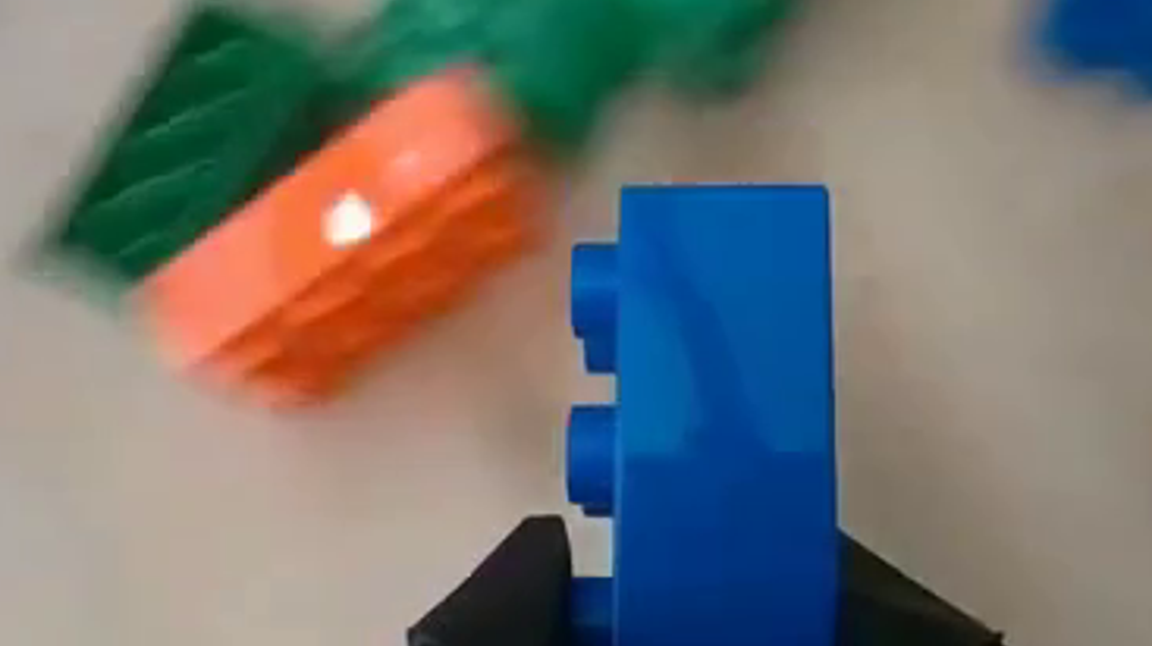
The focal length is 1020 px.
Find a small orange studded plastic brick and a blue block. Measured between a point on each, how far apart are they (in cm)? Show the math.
Small orange studded plastic brick: pixel (400, 214), depth ≈ 16.7 cm
Blue block: pixel (714, 471), depth ≈ 8.7 cm
Difference in the image plane ≈ 5.5 cm
Depth difference = 16.7 - 8.7 = 8.0 cm
Straight-line distance = sqrt(difference in the image plane^2 + depth difference^2) = sqrt(5.5^2 + 8.0^2) = 9.7 cm
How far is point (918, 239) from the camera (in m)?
0.179
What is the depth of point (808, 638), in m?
0.085
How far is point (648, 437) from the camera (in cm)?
8.8
